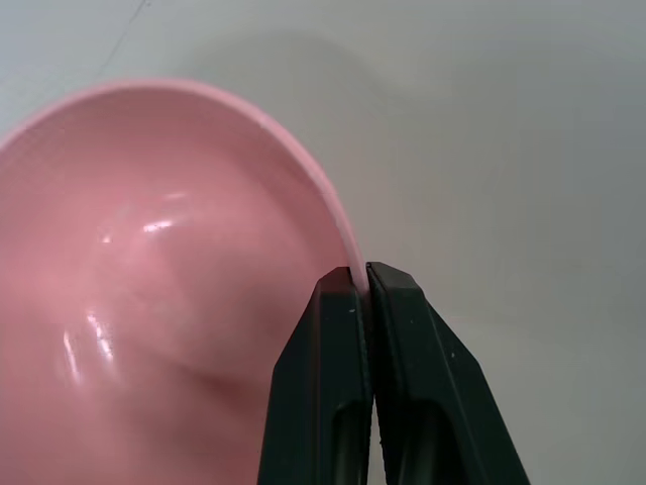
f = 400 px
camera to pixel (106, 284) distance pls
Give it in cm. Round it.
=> That's 15 centimetres.
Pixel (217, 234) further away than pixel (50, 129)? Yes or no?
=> yes
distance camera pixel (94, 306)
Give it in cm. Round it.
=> It's about 15 centimetres away.
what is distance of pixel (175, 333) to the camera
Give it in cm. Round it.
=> About 14 centimetres.
